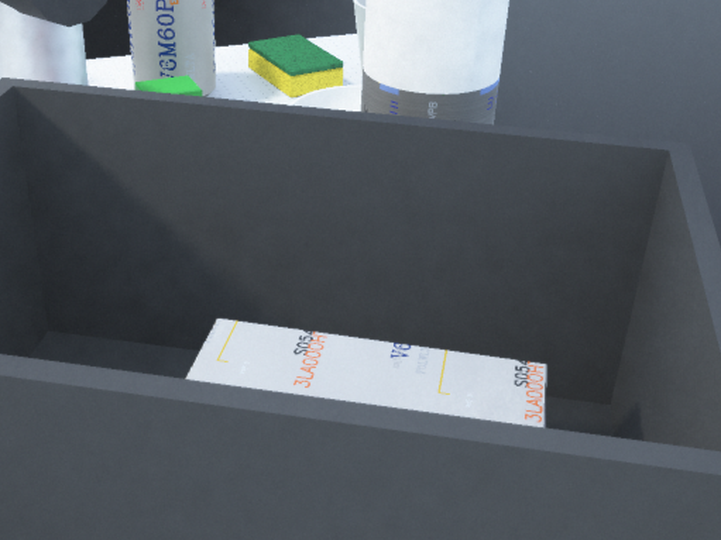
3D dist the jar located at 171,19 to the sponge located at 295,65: 136 millimetres.
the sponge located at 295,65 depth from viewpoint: 1013 millimetres.
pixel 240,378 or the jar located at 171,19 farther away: The jar located at 171,19.
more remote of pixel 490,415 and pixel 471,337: Pixel 471,337.
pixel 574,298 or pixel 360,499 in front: Pixel 360,499.
